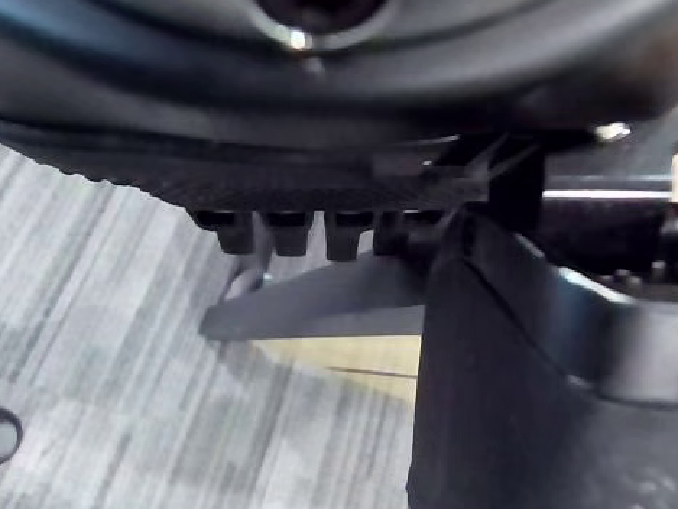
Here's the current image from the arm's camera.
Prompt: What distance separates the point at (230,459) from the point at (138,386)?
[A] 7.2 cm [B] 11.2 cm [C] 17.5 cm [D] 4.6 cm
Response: [C] 17.5 cm

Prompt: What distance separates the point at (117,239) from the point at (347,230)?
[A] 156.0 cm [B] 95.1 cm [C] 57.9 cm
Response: [C] 57.9 cm

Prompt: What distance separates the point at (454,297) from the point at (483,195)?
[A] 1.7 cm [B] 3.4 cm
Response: [A] 1.7 cm

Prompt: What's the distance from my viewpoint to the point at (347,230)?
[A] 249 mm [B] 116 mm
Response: [B] 116 mm

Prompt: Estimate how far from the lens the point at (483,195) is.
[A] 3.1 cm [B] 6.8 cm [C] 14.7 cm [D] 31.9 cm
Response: [B] 6.8 cm

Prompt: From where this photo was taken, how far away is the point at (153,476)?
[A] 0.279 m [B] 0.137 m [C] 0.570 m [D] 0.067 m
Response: [C] 0.570 m

